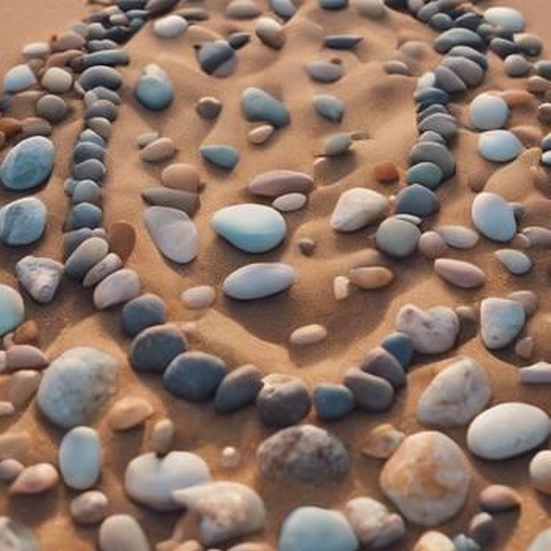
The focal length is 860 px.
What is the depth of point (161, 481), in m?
0.438
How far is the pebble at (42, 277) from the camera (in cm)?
54.9
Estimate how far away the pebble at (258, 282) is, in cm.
54.0
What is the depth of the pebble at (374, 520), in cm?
41.8
